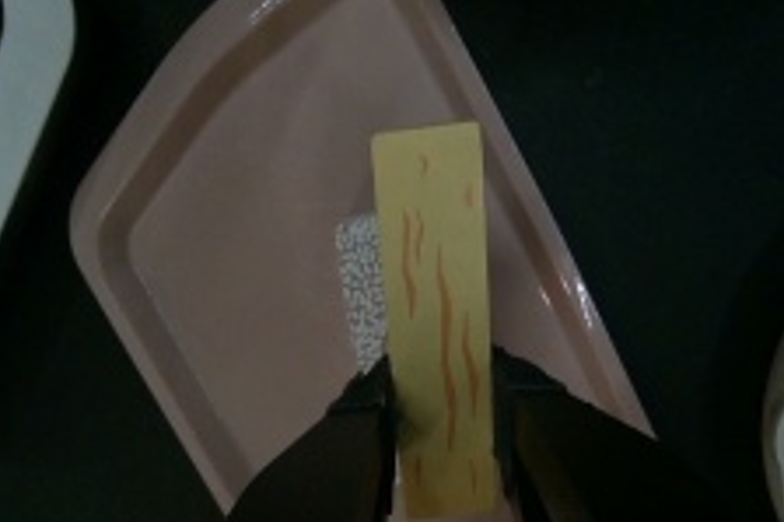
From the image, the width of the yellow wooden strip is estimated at 2.3 cm.
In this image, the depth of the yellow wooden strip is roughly 12.1 cm.
